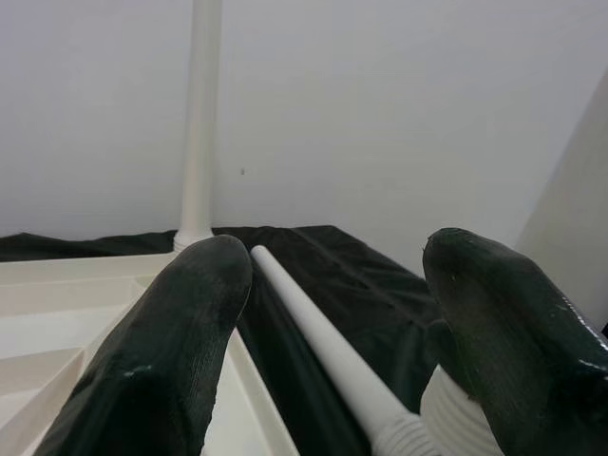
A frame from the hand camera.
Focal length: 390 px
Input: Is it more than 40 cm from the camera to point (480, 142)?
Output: yes
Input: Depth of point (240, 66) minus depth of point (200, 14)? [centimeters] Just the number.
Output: 17.5
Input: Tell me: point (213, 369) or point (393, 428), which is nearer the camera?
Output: point (213, 369)
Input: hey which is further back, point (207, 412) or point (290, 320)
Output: point (290, 320)
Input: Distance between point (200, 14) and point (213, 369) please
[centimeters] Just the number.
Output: 38.3
